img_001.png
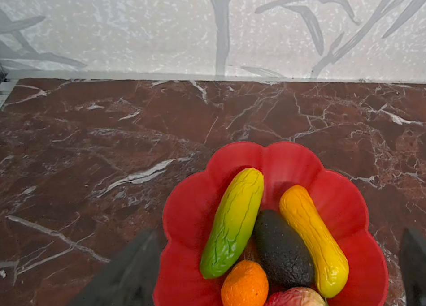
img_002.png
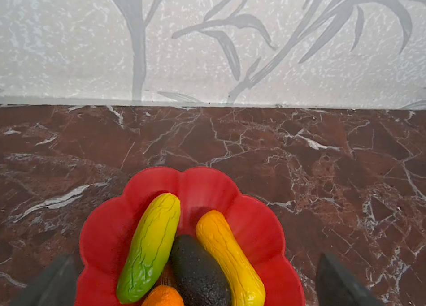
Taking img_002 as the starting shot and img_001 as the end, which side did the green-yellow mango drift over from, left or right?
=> left
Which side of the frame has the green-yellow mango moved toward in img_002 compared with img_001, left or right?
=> left
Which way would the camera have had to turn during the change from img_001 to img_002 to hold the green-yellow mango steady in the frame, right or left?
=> left
